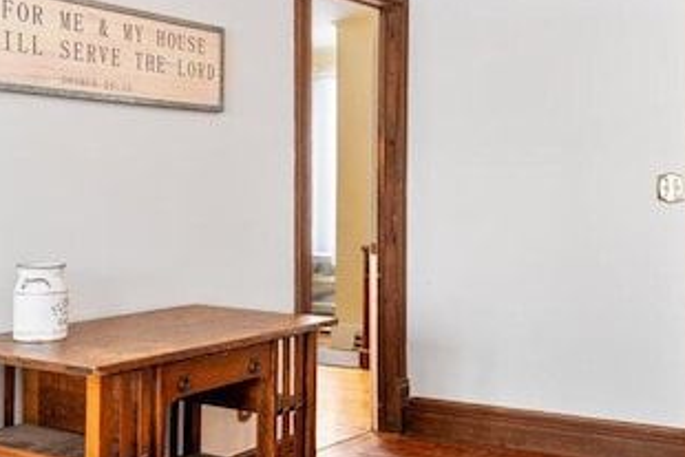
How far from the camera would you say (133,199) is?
3.13m

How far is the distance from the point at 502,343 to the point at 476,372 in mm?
202

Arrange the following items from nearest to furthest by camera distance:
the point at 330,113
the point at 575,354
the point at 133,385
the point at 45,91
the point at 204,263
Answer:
the point at 133,385 < the point at 45,91 < the point at 204,263 < the point at 575,354 < the point at 330,113

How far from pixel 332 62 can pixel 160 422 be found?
5455mm

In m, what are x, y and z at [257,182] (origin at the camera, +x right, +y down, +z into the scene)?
(-0.33, -0.18, 3.61)

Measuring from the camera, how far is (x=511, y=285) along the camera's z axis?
165 inches

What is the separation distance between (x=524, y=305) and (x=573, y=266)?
1.03 feet

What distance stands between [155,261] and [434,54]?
189 cm

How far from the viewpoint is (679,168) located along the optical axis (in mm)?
3694

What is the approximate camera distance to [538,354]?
4123 mm

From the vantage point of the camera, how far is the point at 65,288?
102 inches

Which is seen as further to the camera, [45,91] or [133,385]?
[45,91]

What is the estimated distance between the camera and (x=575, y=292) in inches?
157

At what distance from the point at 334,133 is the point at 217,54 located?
12.4 feet

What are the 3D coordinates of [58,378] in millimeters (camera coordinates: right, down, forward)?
(-764, 407, 2579)

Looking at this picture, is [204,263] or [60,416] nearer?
[60,416]

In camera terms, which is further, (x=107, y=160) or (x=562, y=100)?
(x=562, y=100)

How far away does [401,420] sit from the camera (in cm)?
447

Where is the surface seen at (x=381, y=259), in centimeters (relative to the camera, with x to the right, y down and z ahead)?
(20, 15, 454)

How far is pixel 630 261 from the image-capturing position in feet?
12.6

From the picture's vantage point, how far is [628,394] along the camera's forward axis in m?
3.86

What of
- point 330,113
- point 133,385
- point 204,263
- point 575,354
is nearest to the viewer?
point 133,385

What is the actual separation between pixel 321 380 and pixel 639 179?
266cm
